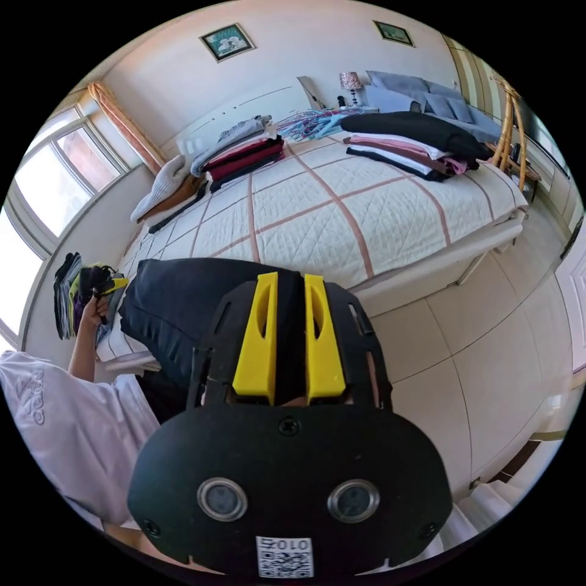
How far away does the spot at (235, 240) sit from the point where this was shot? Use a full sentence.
Looking through the camera, the spot at (235, 240) is about 32.9 centimetres away.
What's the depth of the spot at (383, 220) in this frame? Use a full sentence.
The spot at (383, 220) lies at roughly 24.8 centimetres from the camera.
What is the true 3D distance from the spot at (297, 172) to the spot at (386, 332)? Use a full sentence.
The distance separating the spot at (297, 172) and the spot at (386, 332) is roughly 68.3 centimetres.
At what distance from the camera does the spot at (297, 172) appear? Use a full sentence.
The distance from the camera to the spot at (297, 172) is 39.9 centimetres.
